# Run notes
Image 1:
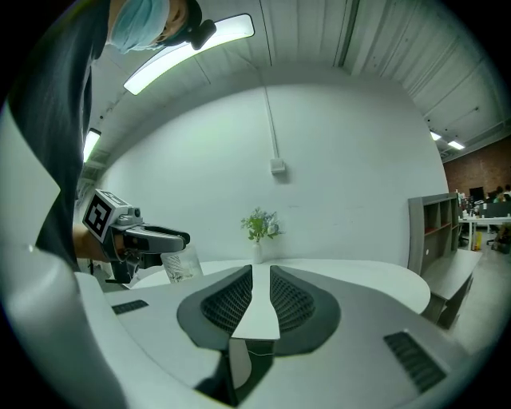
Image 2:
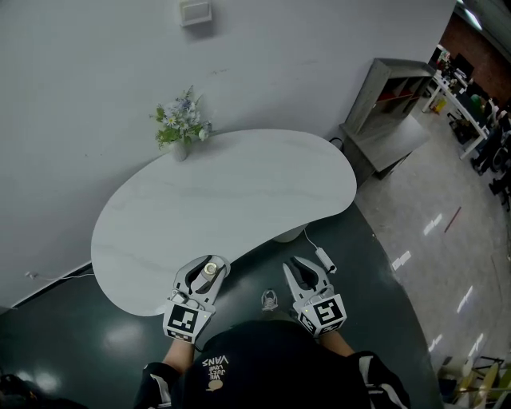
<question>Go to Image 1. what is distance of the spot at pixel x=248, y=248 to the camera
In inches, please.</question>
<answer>Approx. 31.2 in</answer>
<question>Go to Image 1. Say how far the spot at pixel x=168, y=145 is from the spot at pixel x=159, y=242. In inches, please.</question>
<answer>Approx. 53.8 in</answer>
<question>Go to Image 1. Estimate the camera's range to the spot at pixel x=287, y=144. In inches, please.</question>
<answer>Approx. 31.5 in</answer>
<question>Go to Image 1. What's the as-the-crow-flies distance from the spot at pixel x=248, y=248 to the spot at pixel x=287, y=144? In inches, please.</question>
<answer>Approx. 30.7 in</answer>
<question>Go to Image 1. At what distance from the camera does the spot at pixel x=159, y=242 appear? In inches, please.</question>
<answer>Approx. 6.5 in</answer>
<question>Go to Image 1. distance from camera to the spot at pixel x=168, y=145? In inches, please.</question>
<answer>Approx. 41.3 in</answer>
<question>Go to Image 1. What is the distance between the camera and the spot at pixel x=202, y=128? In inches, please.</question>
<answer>Approx. 38.2 in</answer>
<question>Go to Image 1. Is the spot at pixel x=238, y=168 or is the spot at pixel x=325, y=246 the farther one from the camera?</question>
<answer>The spot at pixel x=238, y=168</answer>
